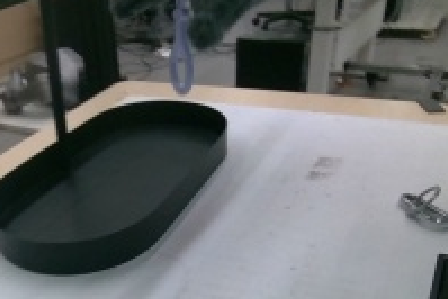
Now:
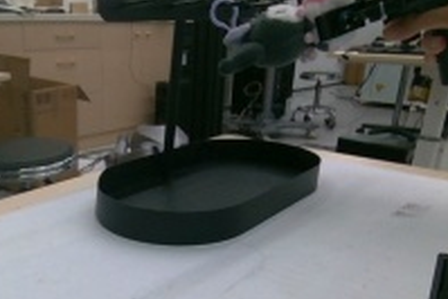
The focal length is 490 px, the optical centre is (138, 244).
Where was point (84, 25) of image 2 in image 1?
out of view
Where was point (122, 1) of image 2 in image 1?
out of view
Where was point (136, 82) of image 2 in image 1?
hidden
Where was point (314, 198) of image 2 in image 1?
[226, 168]
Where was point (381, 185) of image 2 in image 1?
[291, 136]
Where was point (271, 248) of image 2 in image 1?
[192, 255]
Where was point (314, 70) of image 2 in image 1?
out of view
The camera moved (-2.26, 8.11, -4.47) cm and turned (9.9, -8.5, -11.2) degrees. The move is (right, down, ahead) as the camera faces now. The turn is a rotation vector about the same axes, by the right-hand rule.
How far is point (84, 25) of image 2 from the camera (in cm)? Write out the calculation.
Same point in image 1: out of view, so can't triangulate
Estimated depth ≈ 290.9 cm
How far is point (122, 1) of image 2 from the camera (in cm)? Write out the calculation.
Same point in image 1: out of view, so can't triangulate
Estimated depth ≈ 40.6 cm
